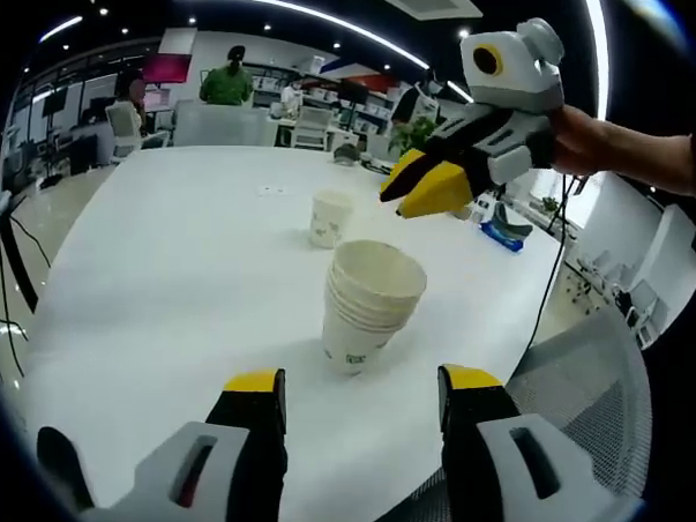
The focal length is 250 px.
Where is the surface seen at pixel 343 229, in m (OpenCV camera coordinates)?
(-0.008, -0.051, 0.388)

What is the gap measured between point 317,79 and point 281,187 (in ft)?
17.523

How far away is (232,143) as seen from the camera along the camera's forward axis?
0.917 meters

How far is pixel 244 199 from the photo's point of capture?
0.498 metres

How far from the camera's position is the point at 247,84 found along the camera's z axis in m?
1.753

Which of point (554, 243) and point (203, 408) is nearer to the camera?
point (203, 408)

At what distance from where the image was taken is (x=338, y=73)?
4.471m

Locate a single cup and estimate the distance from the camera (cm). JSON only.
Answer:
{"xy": [330, 218], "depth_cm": 37.2}

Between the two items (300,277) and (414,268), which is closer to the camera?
(414,268)

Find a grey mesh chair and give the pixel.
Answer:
(584, 418)

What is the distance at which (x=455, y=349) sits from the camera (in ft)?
0.942

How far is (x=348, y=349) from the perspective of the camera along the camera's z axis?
0.647ft

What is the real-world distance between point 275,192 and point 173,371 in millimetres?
486

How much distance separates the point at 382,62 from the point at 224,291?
247.33 inches

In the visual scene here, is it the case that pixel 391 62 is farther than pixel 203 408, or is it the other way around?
pixel 391 62

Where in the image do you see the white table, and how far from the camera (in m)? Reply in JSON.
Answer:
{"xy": [157, 245], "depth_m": 0.296}

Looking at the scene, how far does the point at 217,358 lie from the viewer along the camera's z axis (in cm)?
19.9

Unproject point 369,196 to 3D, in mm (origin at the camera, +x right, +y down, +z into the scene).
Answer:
(66, -195, 724)

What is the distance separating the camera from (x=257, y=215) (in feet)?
1.479

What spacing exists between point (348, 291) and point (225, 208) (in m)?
0.390
